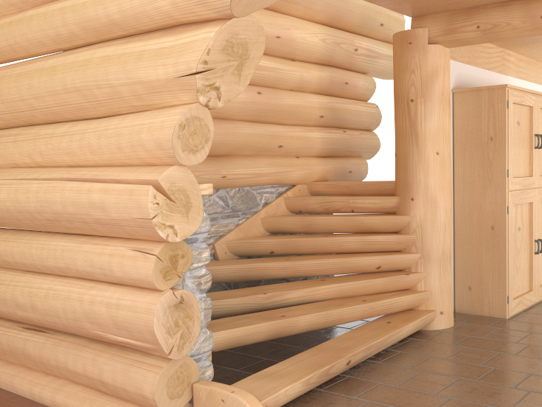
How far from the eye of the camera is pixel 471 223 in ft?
22.6

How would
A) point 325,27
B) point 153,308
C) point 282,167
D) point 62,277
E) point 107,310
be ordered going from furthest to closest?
1. point 325,27
2. point 282,167
3. point 62,277
4. point 107,310
5. point 153,308

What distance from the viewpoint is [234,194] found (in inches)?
247

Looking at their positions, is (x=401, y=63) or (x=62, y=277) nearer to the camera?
(x=62, y=277)

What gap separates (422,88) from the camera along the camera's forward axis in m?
6.27

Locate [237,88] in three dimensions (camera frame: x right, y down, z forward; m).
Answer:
(-0.20, -0.69, 3.94)

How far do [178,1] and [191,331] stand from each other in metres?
1.93

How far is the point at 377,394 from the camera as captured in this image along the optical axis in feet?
15.0

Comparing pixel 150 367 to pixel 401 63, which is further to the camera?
pixel 401 63

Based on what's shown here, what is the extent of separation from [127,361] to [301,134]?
349 cm

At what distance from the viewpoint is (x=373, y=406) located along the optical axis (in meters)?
4.33

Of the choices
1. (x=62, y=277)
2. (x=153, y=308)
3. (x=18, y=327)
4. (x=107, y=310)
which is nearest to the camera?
(x=153, y=308)

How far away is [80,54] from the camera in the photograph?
171 inches

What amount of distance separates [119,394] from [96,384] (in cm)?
24

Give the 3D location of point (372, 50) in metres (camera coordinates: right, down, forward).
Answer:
(1.22, -1.84, 7.84)

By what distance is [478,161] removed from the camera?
681cm

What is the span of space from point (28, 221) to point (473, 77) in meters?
5.11

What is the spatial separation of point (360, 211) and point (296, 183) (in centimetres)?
76

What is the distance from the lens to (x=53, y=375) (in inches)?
184

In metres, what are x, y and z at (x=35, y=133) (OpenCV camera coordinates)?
(-1.71, -0.51, 4.78)

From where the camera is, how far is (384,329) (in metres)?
5.61

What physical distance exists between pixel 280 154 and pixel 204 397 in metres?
3.21

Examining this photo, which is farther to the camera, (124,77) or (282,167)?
(282,167)
